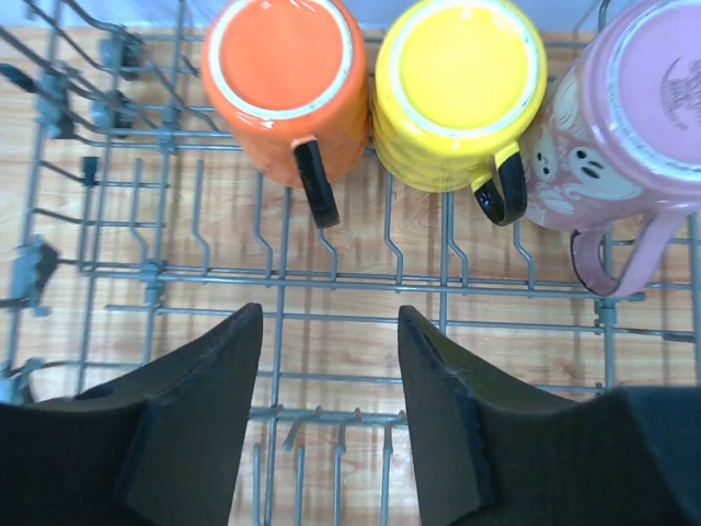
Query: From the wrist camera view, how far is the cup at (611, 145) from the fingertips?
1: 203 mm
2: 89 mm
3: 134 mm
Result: 3
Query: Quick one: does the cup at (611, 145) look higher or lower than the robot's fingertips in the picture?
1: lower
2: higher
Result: 2
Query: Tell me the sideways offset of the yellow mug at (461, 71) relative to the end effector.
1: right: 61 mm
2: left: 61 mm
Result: 1
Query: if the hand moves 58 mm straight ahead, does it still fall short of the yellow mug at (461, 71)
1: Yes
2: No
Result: 1
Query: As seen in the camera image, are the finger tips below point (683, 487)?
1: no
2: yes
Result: 1
